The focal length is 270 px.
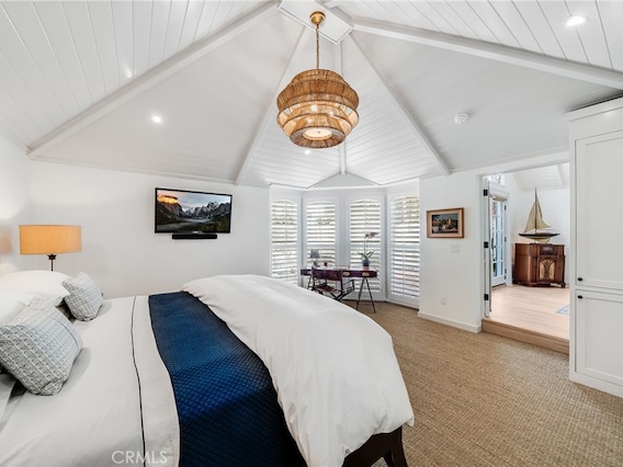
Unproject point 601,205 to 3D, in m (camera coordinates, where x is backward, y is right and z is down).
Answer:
(-2.27, 2.43, -0.23)

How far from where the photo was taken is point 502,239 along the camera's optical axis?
20.5 feet

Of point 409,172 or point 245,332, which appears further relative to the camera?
point 409,172

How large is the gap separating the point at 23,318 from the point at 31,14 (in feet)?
5.16

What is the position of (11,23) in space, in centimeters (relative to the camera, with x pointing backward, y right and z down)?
(-147, -159, -111)

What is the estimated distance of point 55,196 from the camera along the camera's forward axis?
3.20 m

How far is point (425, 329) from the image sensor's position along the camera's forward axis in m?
3.85

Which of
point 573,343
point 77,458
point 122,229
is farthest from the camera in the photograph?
point 122,229

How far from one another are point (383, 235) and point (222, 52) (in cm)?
394

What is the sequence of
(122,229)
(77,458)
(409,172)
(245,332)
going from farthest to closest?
(409,172)
(122,229)
(245,332)
(77,458)

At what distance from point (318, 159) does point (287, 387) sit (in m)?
3.83

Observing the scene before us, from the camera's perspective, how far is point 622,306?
220 cm

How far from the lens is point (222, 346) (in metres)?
1.46

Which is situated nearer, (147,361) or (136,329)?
(147,361)

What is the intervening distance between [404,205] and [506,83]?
2606 mm

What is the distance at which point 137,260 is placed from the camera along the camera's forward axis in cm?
371

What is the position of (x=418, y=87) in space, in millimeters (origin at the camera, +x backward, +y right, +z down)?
(-2882, 1132, -1544)

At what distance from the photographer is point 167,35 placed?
6.87 feet

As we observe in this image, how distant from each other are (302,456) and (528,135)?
3.64 metres

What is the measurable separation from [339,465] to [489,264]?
3724mm

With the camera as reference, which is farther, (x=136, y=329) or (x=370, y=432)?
(x=136, y=329)

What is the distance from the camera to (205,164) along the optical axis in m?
3.99

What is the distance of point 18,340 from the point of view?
3.55 ft
